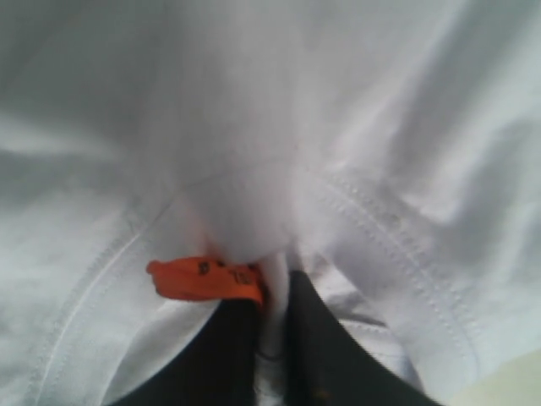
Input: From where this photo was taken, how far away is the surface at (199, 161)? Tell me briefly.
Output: The depth of the surface at (199, 161) is 4 inches.
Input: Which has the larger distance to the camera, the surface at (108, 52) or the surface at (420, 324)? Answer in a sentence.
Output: From the camera's viewpoint, the farther of the surface at (108, 52) and the surface at (420, 324) is the surface at (420, 324).
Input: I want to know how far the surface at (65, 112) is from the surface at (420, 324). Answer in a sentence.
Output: A string stretched from the surface at (65, 112) to the surface at (420, 324) would measure 4 inches.
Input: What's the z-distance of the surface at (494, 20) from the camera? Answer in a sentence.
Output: The estimated depth of the surface at (494, 20) from the camera is 4 inches.
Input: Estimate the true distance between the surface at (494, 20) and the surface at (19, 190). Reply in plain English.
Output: Straight-line distance, the surface at (494, 20) to the surface at (19, 190): 5 inches.
